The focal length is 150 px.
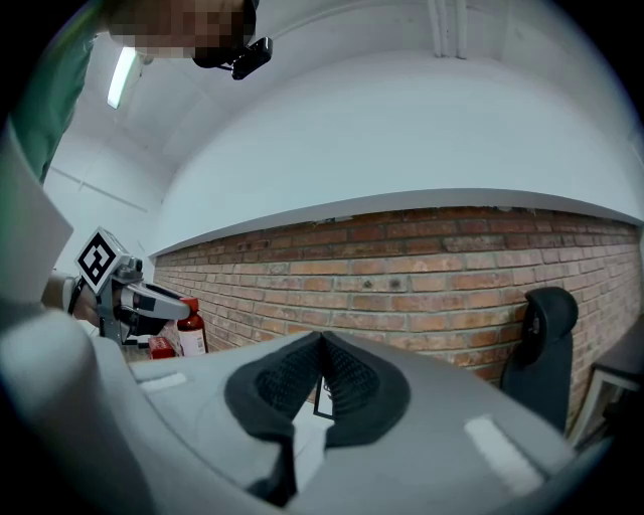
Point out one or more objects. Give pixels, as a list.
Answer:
- bottle (191, 329)

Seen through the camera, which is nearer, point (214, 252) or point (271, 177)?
point (271, 177)

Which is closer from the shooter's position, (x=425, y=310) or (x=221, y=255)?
(x=425, y=310)

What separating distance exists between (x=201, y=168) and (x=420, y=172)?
67.13 inches

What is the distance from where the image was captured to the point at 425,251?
0.422m

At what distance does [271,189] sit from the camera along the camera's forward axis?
54.5 centimetres

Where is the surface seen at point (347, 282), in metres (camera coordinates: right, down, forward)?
(0.084, 0.085, 0.498)

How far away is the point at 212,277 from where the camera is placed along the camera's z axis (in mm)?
812

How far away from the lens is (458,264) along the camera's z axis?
1.224 feet

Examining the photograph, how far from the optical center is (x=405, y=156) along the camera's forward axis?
36.3cm

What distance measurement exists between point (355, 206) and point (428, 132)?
1.177 ft

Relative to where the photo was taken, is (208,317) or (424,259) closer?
(424,259)

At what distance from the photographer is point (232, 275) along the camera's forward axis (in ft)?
2.408

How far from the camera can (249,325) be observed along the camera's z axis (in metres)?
0.617

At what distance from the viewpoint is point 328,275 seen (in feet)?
1.739

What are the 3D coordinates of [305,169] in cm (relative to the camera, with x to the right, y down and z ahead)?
(-6.2, -31.3, 49.7)

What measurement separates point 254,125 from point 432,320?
1476mm

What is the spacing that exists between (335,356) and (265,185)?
646mm
